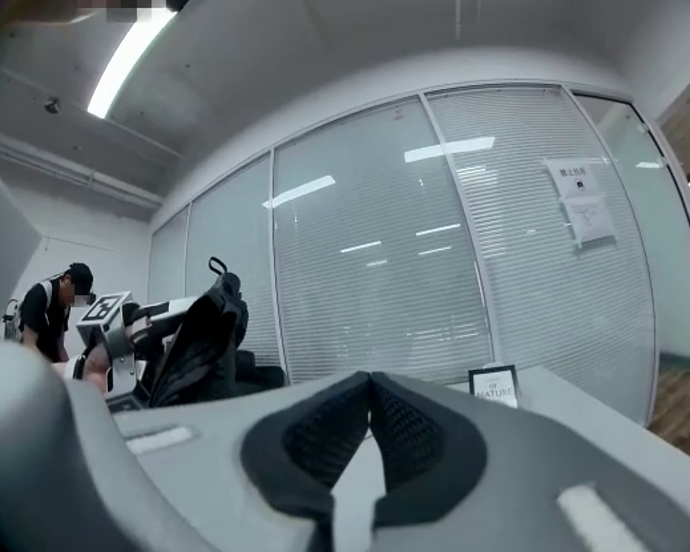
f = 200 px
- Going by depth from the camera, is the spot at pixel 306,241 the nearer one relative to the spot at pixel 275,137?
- Yep.
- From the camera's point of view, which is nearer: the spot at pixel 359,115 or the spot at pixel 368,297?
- The spot at pixel 368,297.
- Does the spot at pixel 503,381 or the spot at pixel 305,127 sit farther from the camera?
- The spot at pixel 305,127.
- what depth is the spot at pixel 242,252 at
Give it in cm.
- Approx. 132.5cm.
